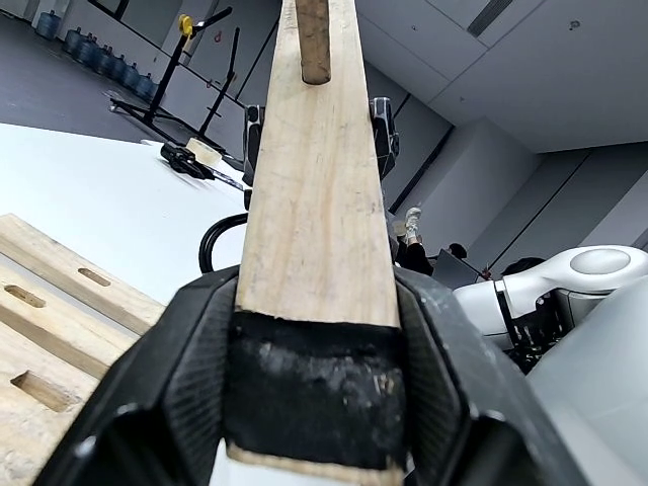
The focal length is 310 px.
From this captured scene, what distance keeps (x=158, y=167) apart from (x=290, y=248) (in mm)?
770

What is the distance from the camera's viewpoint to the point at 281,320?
0.08 metres

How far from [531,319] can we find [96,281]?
414mm

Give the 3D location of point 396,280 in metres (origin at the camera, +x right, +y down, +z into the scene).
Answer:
(0.020, 0.006, 0.083)

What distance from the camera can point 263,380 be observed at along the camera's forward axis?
0.235 ft

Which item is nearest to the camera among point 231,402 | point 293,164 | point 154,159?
point 231,402

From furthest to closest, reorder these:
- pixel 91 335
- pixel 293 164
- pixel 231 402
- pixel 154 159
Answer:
pixel 154 159, pixel 91 335, pixel 293 164, pixel 231 402

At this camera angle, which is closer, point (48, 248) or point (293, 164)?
point (293, 164)

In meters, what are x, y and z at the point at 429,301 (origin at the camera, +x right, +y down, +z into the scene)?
(0.024, 0.010, 0.070)

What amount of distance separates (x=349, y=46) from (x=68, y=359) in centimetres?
27.8

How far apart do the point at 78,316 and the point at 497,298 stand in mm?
378

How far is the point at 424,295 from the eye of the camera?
2.84 inches

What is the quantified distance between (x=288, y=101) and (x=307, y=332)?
3.71 inches

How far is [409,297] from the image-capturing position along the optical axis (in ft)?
0.24

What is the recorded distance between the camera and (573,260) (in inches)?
11.21

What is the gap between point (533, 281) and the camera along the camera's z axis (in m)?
0.29

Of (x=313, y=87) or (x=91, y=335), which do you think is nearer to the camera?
(x=313, y=87)

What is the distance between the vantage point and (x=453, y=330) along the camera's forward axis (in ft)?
0.20

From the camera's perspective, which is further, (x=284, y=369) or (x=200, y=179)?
(x=200, y=179)

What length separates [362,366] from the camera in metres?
0.07

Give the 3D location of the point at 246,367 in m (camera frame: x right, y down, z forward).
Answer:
(-0.018, 0.026, 0.073)

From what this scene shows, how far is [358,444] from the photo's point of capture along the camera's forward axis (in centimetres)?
6.7
